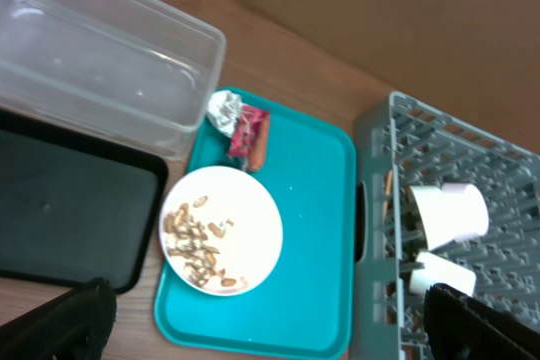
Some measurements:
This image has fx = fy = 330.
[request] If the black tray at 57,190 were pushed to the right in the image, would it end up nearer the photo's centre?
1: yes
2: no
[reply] 1
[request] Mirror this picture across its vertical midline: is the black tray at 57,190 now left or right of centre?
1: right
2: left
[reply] 1
